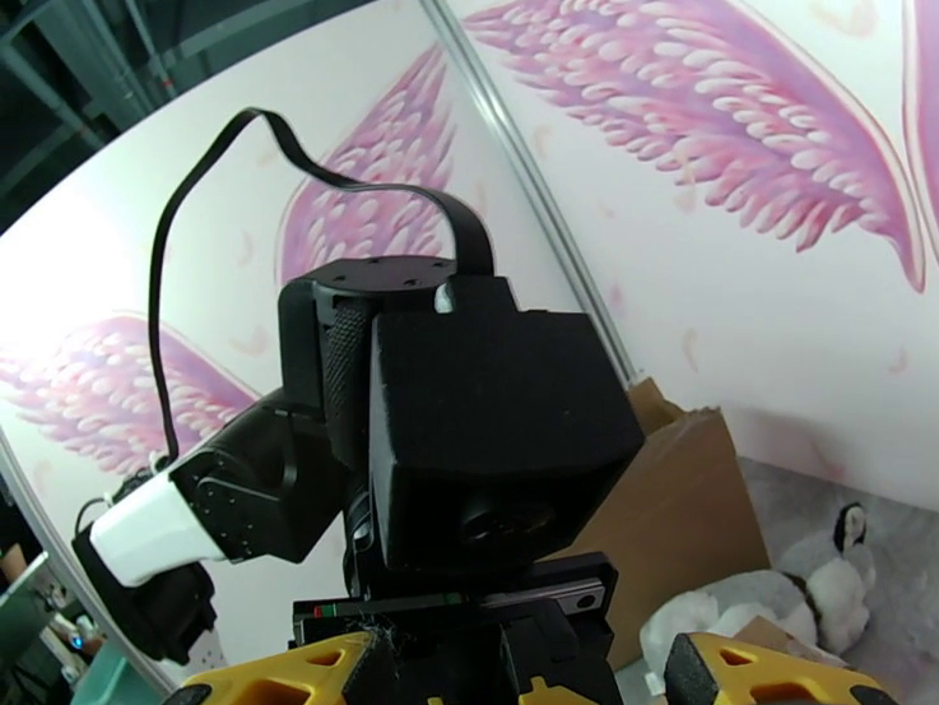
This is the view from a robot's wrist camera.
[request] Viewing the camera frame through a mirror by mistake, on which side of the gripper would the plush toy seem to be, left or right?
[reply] left
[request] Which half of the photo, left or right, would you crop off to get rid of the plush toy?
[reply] right
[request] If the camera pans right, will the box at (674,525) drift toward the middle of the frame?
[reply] yes
